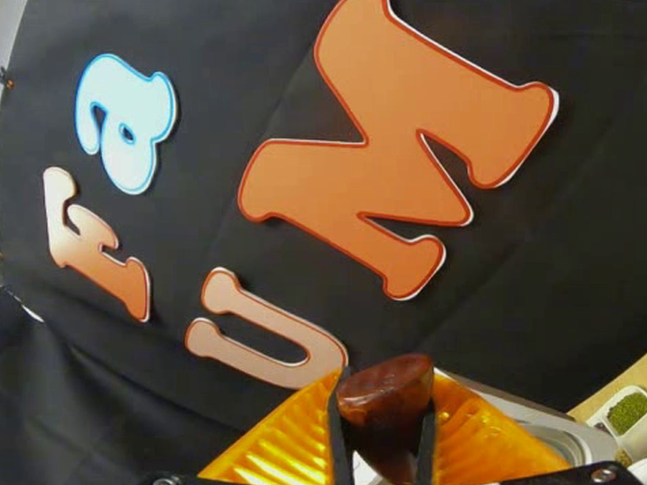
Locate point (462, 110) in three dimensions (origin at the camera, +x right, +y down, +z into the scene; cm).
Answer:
(16.0, -17.1, 46.2)

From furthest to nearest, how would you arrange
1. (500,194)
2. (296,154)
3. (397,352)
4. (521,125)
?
(397,352) → (296,154) → (500,194) → (521,125)

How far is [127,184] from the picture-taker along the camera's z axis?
0.685m

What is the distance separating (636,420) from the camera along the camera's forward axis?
0.450 metres

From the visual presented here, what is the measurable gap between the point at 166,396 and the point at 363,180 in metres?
0.788

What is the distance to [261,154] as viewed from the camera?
566 millimetres

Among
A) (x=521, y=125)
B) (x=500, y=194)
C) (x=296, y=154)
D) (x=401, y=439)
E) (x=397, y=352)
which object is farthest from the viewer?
(x=397, y=352)

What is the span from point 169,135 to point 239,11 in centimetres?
23.3

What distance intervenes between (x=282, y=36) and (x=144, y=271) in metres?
0.534

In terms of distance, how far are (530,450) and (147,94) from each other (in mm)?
669

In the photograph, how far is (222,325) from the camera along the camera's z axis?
30.58 inches

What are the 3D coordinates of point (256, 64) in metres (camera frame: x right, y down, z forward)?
(-0.092, -0.255, 0.512)

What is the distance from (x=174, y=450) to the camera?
83.1 cm

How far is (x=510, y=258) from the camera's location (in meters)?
0.539

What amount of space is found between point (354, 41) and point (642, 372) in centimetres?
68.6

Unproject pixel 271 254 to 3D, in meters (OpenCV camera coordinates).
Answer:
(-0.078, 0.022, 0.649)

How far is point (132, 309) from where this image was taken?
84.4 centimetres

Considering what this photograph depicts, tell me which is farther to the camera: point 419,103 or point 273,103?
point 273,103

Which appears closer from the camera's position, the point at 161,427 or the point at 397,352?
the point at 397,352

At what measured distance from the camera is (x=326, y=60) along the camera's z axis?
479 mm

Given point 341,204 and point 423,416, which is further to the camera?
point 341,204

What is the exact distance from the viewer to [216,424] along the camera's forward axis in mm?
939

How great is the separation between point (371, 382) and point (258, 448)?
0.036 meters
